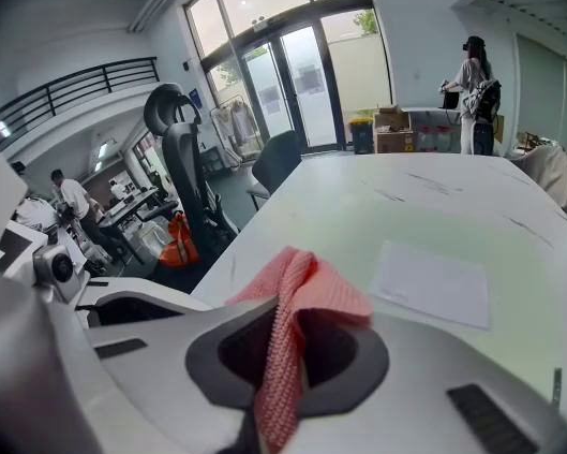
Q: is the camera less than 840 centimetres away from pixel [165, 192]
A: Yes
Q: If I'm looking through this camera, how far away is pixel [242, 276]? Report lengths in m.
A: About 0.233 metres
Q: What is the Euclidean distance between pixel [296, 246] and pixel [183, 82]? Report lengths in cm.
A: About 472.4 centimetres
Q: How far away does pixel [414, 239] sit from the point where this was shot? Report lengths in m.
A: About 0.185 metres
